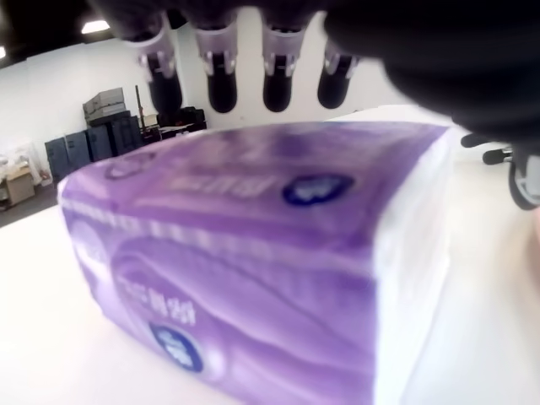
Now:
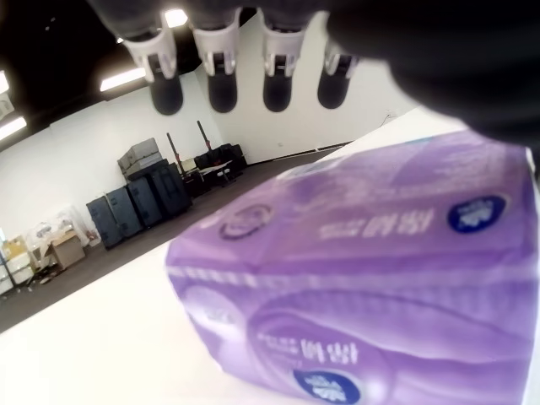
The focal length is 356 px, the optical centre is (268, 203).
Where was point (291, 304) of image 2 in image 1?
[139, 249]
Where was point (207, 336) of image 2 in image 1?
[87, 273]
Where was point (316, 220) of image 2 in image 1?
[180, 172]
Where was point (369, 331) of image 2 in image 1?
[199, 291]
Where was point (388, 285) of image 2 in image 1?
[212, 245]
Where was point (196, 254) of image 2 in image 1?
[82, 190]
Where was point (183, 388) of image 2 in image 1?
[68, 326]
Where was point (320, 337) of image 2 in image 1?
[162, 289]
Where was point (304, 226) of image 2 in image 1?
[167, 176]
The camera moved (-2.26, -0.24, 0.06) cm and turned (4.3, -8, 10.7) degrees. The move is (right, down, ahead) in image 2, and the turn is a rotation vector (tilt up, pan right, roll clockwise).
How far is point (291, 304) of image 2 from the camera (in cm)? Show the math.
Match in image 1: (139, 249)
Lens distortion: too large to triangulate
Estimated depth ≈ 8.4 cm
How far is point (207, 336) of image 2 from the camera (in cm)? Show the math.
Match in image 1: (87, 273)
Lens distortion: too large to triangulate
Estimated depth ≈ 12.5 cm
